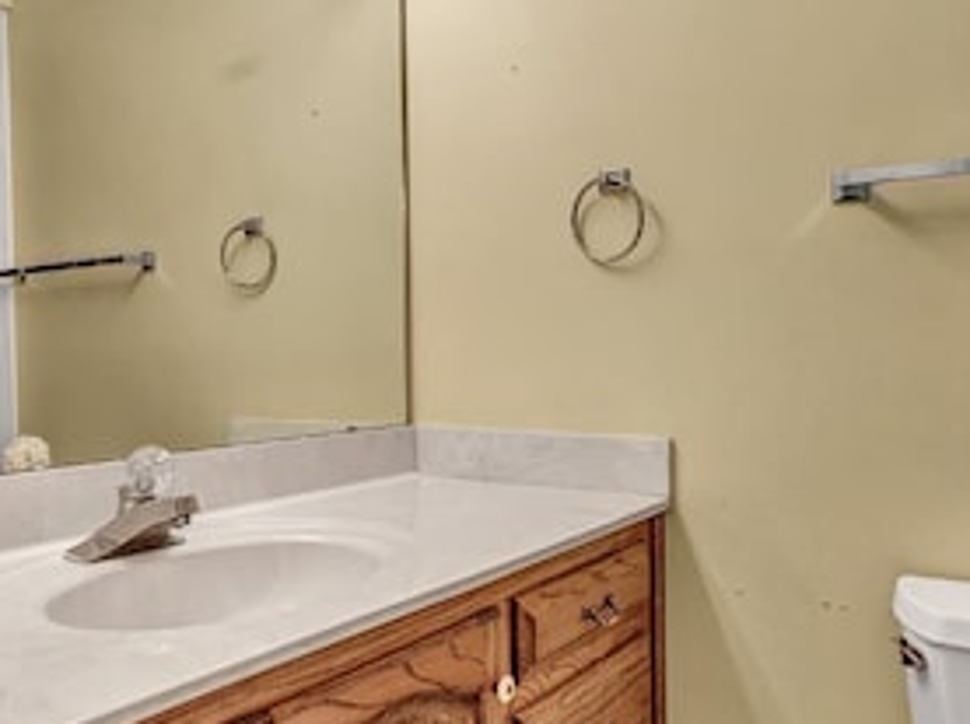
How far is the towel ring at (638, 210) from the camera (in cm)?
156.9
